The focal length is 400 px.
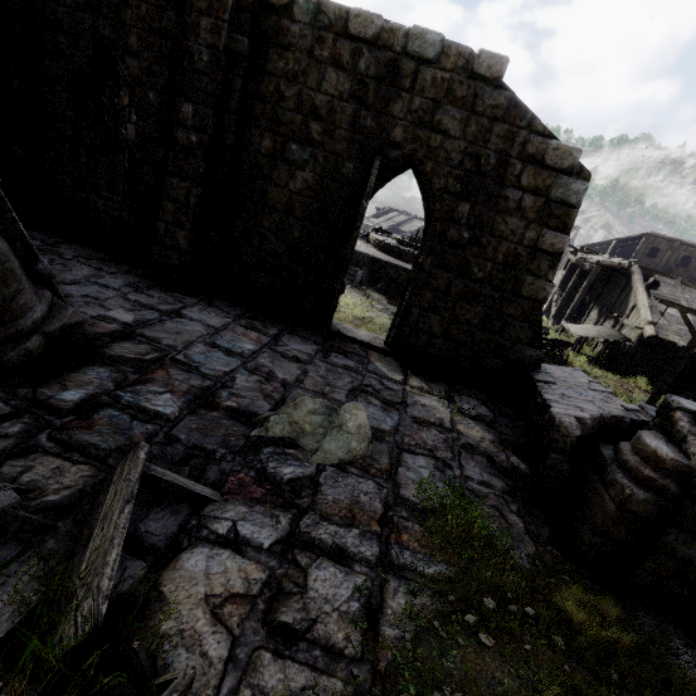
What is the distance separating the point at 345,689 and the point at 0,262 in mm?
5269

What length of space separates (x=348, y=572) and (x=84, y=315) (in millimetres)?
5885

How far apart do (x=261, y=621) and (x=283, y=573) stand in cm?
47

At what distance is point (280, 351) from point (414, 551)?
4.59 meters

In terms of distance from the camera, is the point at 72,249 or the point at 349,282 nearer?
the point at 72,249

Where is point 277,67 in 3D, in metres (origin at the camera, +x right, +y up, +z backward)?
(-1.37, 5.43, -8.09)

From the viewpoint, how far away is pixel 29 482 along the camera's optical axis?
12.0 feet

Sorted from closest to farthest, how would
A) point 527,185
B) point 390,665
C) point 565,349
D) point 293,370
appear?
point 390,665 → point 293,370 → point 527,185 → point 565,349

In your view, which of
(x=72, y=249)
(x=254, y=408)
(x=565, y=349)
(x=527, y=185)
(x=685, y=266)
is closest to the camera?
(x=254, y=408)

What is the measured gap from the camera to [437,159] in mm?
8047

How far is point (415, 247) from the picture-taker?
27543 mm

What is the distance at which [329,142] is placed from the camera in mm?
8326

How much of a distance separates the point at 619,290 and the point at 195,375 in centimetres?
2876

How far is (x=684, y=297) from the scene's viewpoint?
24243mm

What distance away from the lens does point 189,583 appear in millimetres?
3260

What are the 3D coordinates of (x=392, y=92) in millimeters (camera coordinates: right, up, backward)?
(830, 4812, -7840)

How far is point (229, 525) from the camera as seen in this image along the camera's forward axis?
3.88 m

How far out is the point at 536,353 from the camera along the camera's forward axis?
8822 millimetres

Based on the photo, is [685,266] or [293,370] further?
[685,266]

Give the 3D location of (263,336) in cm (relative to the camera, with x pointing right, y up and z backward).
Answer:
(-171, 21, -818)

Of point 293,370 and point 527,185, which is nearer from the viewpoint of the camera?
point 293,370

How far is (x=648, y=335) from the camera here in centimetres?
2156

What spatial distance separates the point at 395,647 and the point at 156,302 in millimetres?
7207
